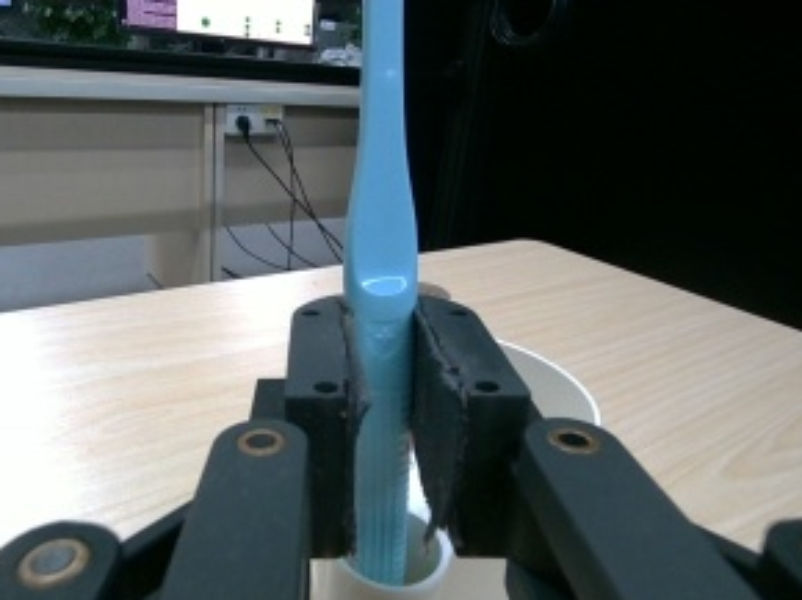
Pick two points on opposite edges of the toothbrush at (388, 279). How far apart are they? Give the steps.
Physical size ≈ 1.0 cm
Edges: (344, 279), (416, 279)
Size in the image = 416 - 344 = 72 px
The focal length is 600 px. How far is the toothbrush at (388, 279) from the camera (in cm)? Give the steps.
Distance from the camera = focal length × physical size / size in the image = 600 × 1.0 / 72 = 8.3 cm
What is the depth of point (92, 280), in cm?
201.3
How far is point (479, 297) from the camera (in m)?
0.509
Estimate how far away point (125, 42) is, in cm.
165.6
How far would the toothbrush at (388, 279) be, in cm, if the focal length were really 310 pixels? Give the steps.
Distance from the camera = focal length × physical size / size in the image = 310 × 1.0 / 72 = 4.3 cm
